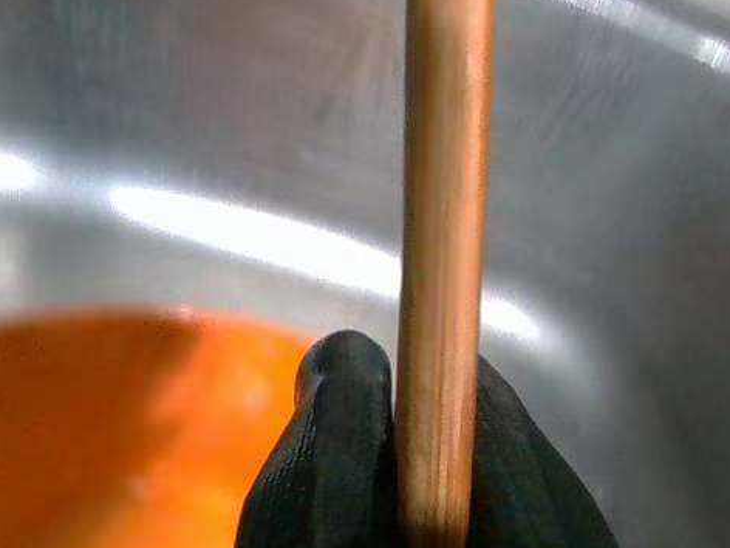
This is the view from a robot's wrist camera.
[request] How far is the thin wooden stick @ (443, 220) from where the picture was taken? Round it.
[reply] approx. 6 centimeters
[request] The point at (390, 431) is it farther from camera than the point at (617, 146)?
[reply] no
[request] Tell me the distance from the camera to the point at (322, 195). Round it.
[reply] approx. 34 centimeters
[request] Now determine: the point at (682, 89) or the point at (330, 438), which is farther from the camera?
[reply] the point at (682, 89)
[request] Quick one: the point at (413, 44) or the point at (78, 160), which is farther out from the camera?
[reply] the point at (78, 160)
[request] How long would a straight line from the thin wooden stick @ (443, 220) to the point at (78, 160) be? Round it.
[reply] approx. 29 centimeters
